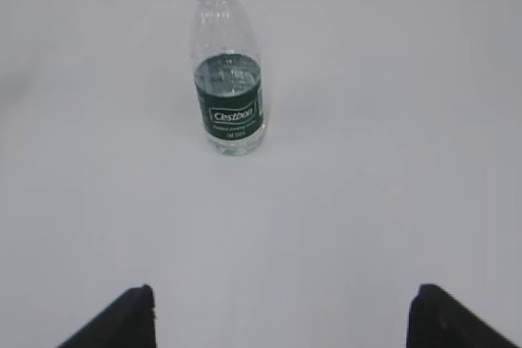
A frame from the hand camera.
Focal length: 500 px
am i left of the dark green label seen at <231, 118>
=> no
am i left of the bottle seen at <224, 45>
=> no
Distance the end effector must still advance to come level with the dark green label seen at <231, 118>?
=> 13.2 in
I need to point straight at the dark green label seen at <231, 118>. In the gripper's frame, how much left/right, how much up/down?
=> 1.4 in to the left, 1.8 in down
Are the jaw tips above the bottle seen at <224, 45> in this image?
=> no
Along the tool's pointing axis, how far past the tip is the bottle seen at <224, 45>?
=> 12.3 in
